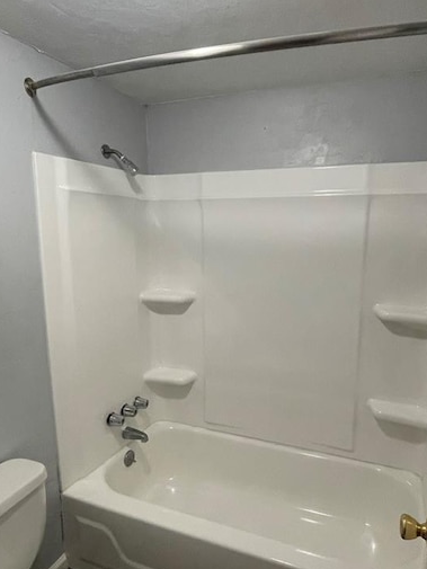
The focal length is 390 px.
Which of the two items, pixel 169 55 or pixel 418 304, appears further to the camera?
pixel 418 304

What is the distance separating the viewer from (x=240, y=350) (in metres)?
2.09

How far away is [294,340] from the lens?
1.96 metres

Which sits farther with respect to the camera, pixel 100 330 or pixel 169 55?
pixel 100 330

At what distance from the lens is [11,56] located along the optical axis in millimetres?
1455

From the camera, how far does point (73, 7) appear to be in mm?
1264

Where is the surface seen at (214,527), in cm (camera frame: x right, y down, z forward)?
(1, 94, 145)

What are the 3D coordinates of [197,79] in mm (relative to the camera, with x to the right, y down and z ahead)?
(-63, -943, 1838)

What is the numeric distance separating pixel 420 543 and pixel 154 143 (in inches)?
91.8

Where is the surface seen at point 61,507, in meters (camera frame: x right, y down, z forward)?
(-0.67, 1.00, 1.73)

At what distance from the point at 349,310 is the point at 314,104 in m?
1.01

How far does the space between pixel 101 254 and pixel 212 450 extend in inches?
48.7

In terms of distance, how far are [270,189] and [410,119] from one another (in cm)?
69

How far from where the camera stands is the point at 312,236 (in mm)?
1866

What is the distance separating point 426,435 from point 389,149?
1.33 metres

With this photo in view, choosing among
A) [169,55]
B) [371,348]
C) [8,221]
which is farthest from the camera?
[371,348]

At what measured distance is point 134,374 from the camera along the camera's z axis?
7.01 feet

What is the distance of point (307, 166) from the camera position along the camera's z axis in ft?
6.34

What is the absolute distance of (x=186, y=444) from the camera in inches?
87.5

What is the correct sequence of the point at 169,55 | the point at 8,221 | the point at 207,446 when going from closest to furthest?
the point at 169,55 → the point at 8,221 → the point at 207,446

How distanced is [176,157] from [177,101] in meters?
0.29

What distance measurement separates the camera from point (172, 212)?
2.15 meters

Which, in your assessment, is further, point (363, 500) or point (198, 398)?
point (198, 398)
